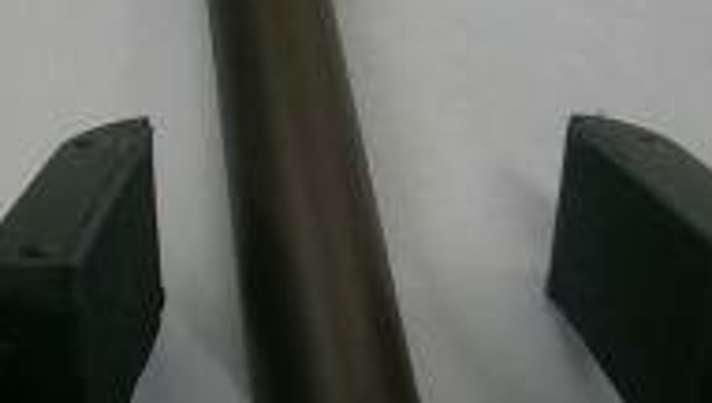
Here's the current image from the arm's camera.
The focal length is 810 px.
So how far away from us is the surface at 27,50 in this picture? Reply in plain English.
About 13.2 centimeters.
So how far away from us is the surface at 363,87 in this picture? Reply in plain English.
About 12.3 centimeters.
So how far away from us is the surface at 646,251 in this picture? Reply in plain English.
About 7.2 centimeters.
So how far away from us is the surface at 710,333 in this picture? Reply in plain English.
About 6.4 centimeters.
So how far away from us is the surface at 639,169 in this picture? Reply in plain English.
About 7.5 centimeters.
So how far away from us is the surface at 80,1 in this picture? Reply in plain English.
About 13.5 centimeters.
